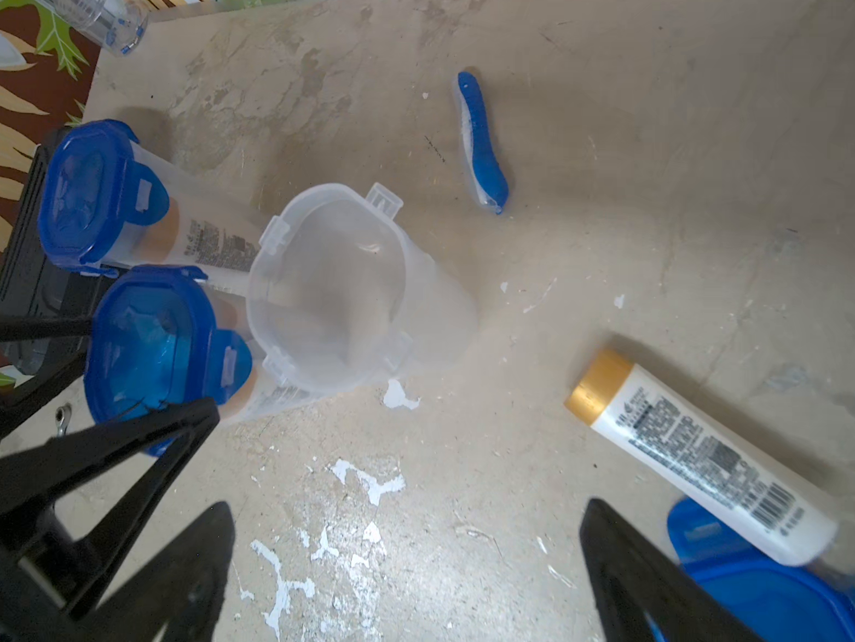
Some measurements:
Taking depth into account, the toothbrush at [480, 137] and the gold-capped bottle at [701, 451] are 22.3 cm apart.
To fit around the gold-capped bottle at [701, 451], the fingers should spread 3.8 cm.
Relative to the camera, the gold-capped bottle at [701, 451] sits at a depth of 18.9 cm.
